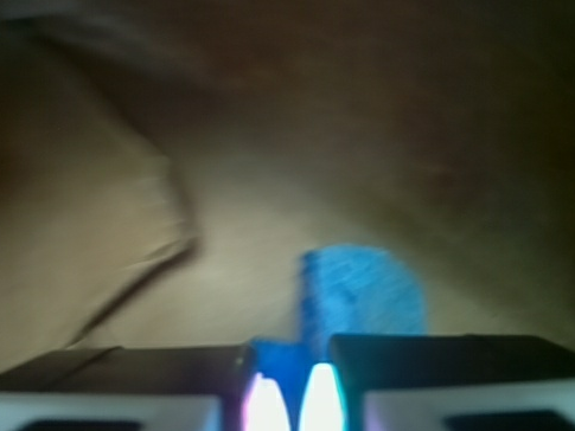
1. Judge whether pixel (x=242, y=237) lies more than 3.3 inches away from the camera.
Yes.
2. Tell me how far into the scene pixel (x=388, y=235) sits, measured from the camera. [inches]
4.2 inches.
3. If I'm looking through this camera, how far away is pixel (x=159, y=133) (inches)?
4.5 inches.
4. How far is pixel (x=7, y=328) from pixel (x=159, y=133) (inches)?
2.8 inches.
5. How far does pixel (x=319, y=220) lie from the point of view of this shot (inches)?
4.3 inches.
